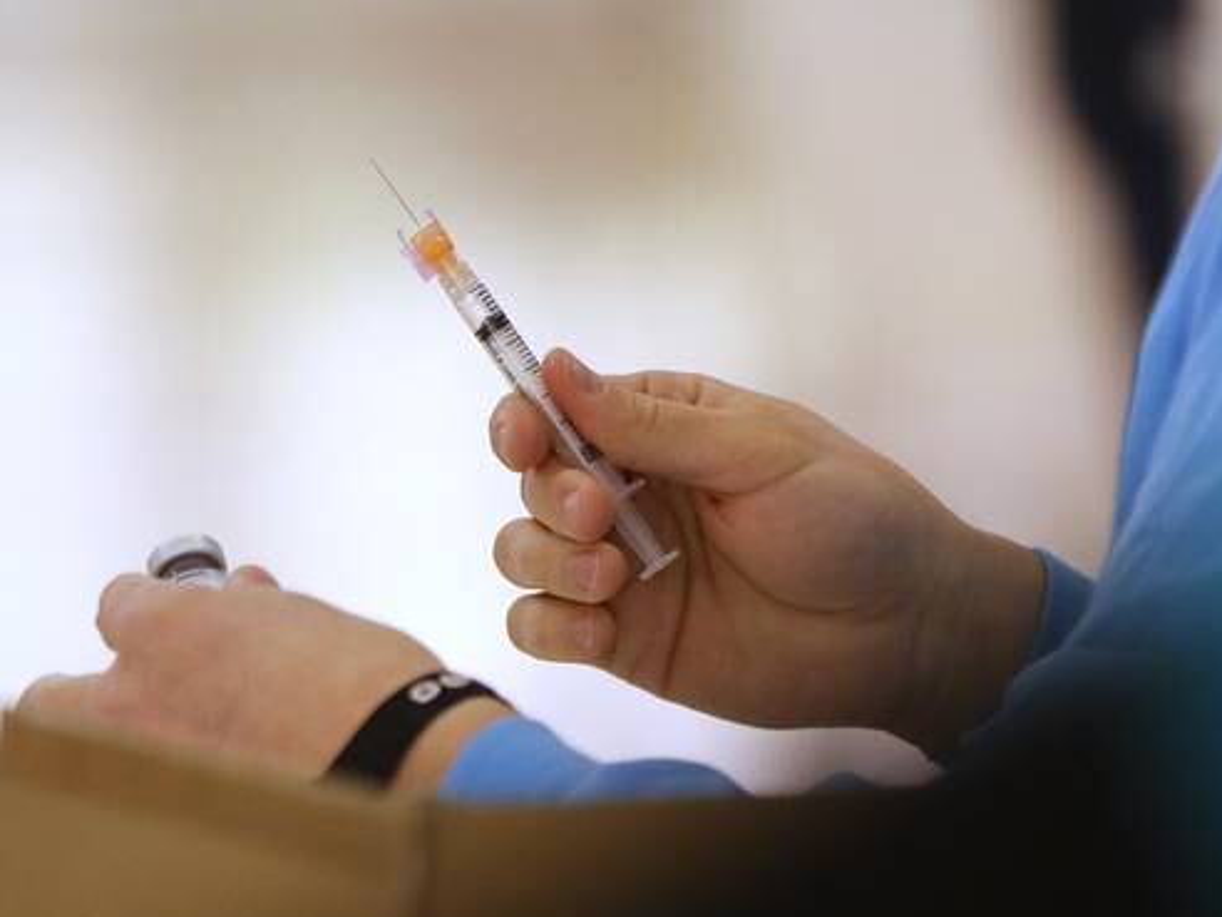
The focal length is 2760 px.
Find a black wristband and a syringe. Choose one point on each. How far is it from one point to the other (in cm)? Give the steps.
Black wristband: at (403, 726), depth ≈ 62.6 cm
Syringe: at (527, 376), depth ≈ 72.3 cm
Offset in the image plane ≈ 7.9 cm
Depth offset = 72.3 - 62.6 = 9.7 cm
Straight-line distance = sqrt(offset in the image plane^2 + depth offset^2) = sqrt(7.9^2 + 9.7^2) = 12.5 cm
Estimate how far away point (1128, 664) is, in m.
0.598
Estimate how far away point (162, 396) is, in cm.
94.3
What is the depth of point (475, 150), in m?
0.947
